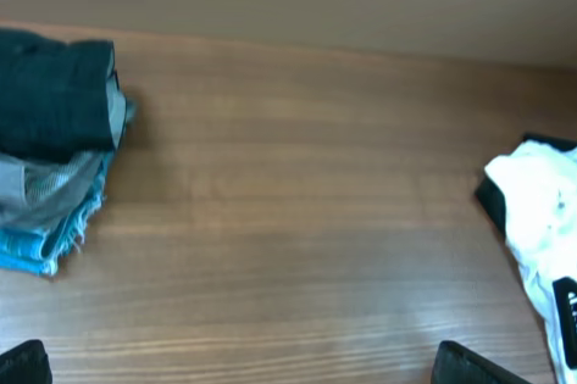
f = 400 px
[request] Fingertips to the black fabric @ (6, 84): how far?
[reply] approximately 395 millimeters
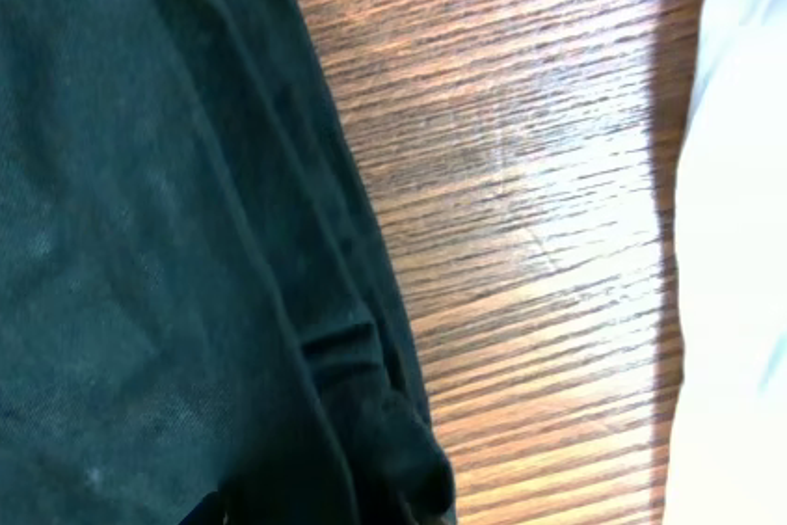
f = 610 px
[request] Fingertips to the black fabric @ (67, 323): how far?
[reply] approximately 53 millimeters
